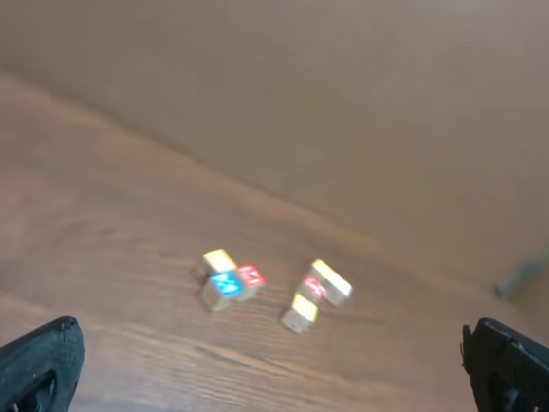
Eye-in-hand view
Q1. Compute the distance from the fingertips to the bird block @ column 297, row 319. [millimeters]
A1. 384

